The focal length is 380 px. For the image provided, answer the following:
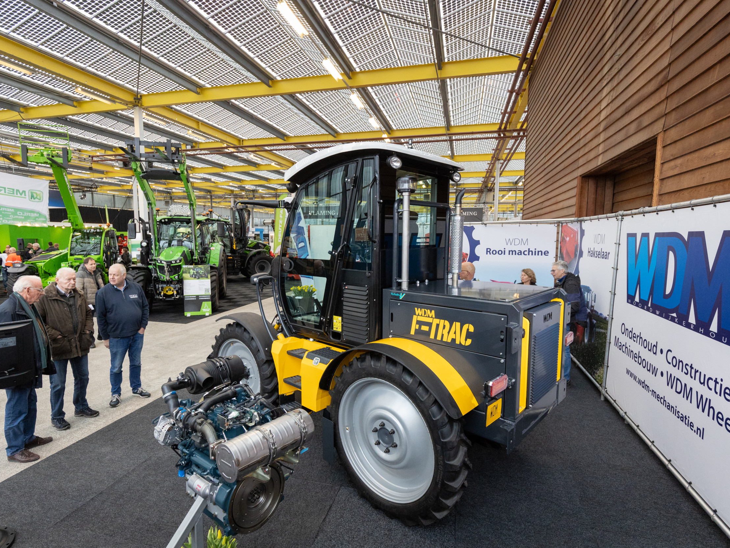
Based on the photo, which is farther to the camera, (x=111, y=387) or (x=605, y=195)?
(x=605, y=195)

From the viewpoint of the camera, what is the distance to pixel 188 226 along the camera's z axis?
34.7 ft

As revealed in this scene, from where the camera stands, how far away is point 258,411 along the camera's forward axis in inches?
93.3

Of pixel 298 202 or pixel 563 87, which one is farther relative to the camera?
pixel 563 87

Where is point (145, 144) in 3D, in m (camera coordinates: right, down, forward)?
(-4.74, -2.79, 7.97)

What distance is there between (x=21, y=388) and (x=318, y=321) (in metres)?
2.37

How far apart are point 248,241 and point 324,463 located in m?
14.7

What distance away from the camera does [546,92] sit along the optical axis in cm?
718

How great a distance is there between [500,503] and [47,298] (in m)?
4.17

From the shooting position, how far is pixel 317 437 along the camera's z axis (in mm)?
3390

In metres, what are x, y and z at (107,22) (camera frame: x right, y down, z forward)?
(-4.07, -3.97, 5.83)

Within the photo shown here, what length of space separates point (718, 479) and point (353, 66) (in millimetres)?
7831

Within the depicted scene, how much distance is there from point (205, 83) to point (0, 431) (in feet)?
24.7

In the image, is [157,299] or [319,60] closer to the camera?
[319,60]

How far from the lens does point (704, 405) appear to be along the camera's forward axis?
2558 millimetres

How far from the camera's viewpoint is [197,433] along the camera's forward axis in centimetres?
217

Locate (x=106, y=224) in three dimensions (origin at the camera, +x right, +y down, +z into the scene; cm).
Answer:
(-920, -175, 1314)

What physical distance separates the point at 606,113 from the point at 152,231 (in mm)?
9146

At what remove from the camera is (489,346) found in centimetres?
229

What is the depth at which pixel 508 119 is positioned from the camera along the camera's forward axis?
10452 millimetres

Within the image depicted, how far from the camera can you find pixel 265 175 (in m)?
20.4

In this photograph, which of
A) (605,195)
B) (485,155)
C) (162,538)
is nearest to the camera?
(162,538)

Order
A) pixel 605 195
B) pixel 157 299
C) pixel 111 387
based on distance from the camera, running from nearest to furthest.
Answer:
1. pixel 111 387
2. pixel 605 195
3. pixel 157 299
